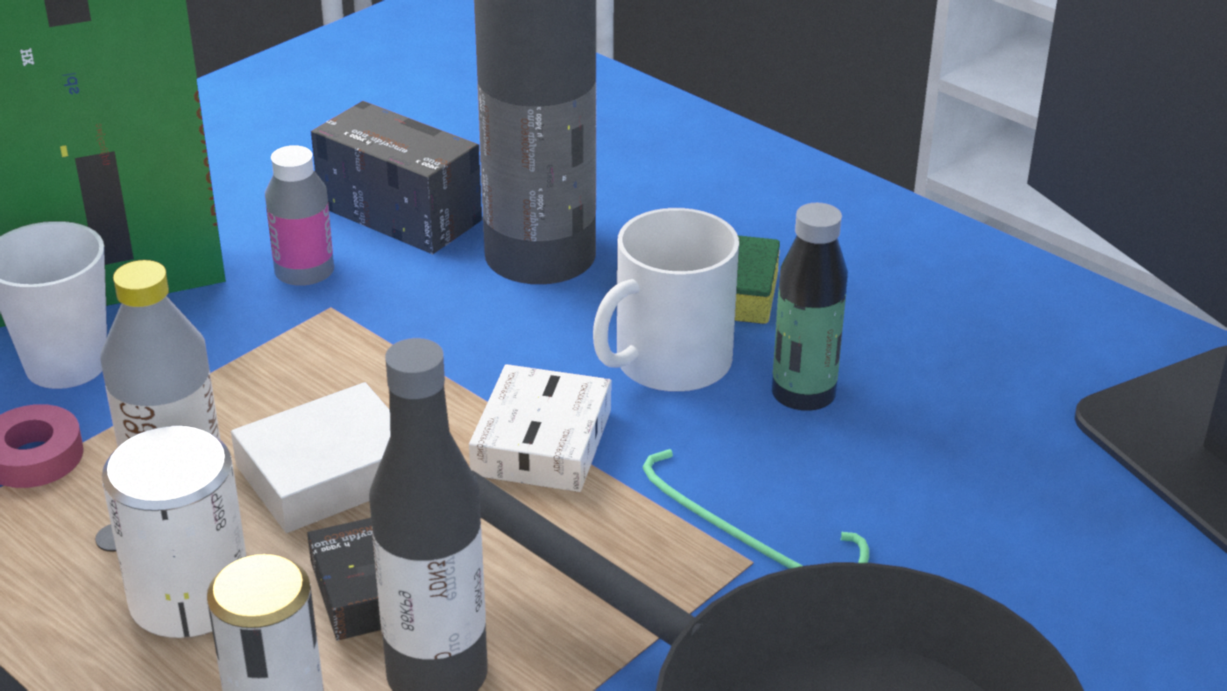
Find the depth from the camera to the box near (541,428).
1.21 meters

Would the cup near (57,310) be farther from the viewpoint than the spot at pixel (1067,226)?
no

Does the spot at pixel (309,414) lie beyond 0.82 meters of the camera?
yes

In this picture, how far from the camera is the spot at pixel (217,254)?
1.39 meters

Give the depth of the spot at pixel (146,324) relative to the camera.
1.08 meters

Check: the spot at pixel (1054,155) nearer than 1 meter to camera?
no

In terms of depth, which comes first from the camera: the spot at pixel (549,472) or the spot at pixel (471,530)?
the spot at pixel (471,530)

